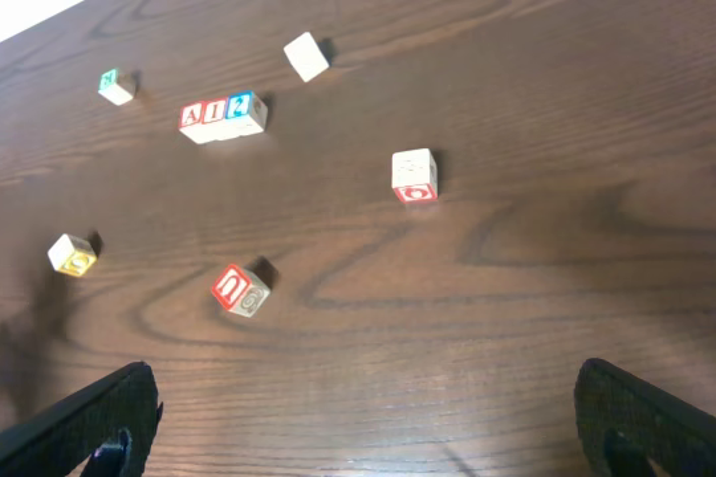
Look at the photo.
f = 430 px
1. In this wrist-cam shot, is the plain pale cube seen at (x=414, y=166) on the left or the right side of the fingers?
Right.
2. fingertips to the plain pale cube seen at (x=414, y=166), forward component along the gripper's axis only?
~251 millimeters.
